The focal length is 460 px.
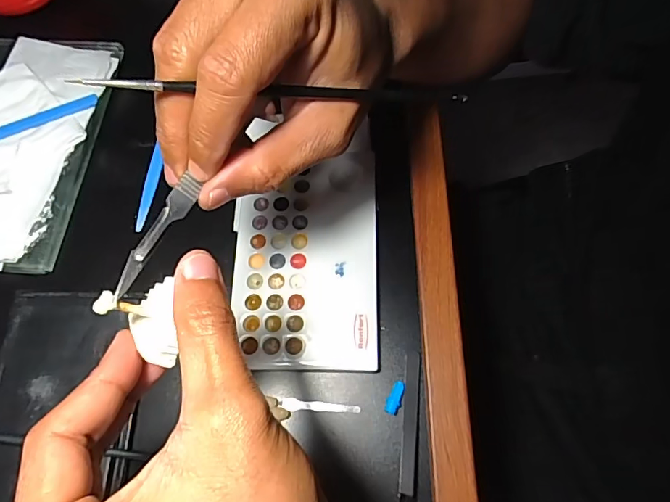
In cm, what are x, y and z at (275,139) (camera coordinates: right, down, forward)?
(-2.4, -4.6, 18.7)

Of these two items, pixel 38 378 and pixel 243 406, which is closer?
pixel 243 406

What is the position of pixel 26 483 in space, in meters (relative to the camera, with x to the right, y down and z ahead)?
(-0.093, 0.070, 0.137)

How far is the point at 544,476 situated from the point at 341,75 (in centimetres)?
44.8

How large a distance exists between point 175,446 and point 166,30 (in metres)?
0.141

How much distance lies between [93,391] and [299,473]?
7.7 cm

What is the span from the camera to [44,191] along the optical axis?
1.075 feet

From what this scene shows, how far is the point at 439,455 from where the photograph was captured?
10.26 inches

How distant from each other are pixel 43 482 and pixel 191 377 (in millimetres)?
50

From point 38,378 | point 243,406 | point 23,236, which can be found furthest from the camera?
point 23,236

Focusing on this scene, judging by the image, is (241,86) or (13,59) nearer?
(241,86)

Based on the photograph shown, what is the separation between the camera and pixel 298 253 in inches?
11.84

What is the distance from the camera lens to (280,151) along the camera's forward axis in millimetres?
187

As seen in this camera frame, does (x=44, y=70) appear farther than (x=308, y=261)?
Yes

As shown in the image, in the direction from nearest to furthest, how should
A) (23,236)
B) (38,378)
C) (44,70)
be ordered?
1. (38,378)
2. (23,236)
3. (44,70)

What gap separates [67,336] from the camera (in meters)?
0.285

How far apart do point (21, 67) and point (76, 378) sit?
25.4 cm

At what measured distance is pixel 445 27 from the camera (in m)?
0.261

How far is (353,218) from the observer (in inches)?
12.11

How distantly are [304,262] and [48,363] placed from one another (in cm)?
16.8

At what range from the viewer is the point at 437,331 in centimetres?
28.3

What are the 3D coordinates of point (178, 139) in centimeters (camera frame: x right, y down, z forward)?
(-6.2, -4.4, 17.9)

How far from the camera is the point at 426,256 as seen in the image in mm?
301
